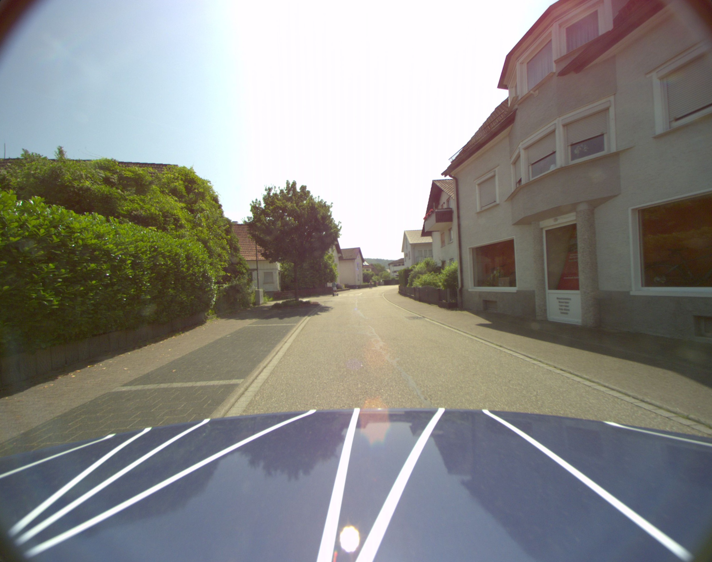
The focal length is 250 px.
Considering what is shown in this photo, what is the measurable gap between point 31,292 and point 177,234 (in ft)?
22.7

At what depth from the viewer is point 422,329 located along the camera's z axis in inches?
341

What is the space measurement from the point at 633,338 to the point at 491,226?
215 inches

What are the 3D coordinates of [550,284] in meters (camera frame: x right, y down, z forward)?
(5.70, 0.03, 7.40)

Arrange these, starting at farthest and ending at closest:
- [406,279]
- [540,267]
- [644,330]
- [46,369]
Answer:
[406,279] > [540,267] > [644,330] > [46,369]

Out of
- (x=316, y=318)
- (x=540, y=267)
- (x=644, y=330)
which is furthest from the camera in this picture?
(x=316, y=318)

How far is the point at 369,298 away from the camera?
25.6 m

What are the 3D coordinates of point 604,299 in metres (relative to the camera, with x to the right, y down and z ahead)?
(6.02, 0.38, 6.10)

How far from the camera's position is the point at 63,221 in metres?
4.31

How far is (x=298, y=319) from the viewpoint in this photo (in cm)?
1151

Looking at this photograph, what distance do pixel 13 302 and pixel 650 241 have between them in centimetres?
1248

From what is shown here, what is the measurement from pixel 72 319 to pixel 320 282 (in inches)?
1138

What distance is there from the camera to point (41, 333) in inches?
166

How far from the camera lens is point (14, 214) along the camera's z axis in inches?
156

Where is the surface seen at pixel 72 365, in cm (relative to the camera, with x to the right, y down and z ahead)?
(-584, 167, 513)

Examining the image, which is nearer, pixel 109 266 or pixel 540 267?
pixel 109 266

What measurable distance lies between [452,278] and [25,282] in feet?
42.9

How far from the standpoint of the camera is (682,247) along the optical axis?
5.76m

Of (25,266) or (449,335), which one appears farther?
(449,335)

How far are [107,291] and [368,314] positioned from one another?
9.81m

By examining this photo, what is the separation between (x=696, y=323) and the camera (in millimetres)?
4661

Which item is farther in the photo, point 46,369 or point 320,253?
point 320,253

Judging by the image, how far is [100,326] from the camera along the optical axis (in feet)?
17.3
